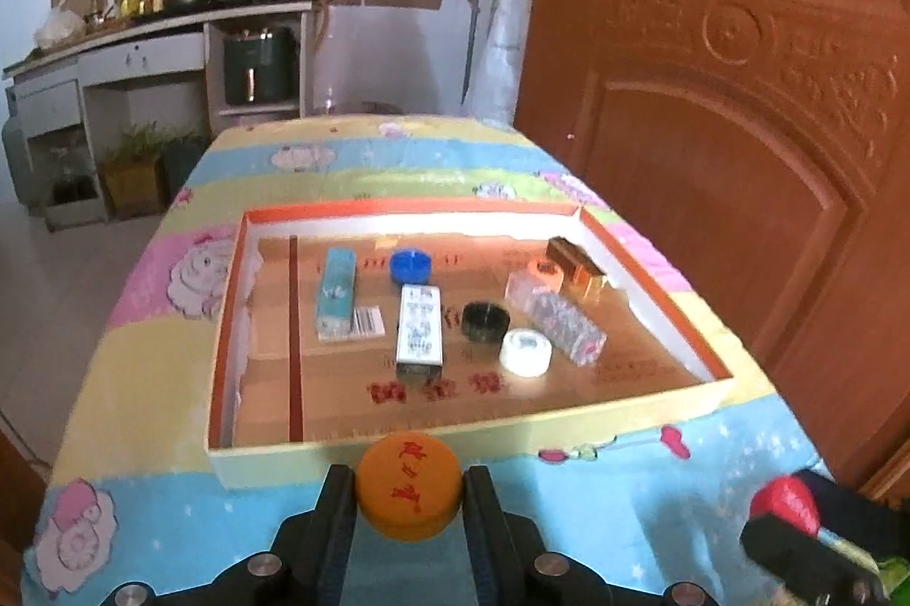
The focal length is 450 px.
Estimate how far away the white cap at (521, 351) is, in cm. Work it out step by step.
Physical size ~ 3.0 cm
Endpoints: (500, 348), (550, 357)
Size in pixels = sqrt((550 - 500)**2 + (357 - 348)**2) = 51 px
Depth = focal length * physical size / size in pixels = 450 * 3.0 / 51 = 26.5 cm
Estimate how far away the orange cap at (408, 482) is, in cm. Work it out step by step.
Physical size ~ 3.0 cm
Endpoints: (408, 431), (408, 540)
Size in pixels = 540 - 431 = 109 px
Depth = focal length * physical size / size in pixels = 450 * 3.0 / 109 = 12.4 cm
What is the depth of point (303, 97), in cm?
132.6
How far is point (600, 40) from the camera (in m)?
0.554
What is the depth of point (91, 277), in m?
1.216
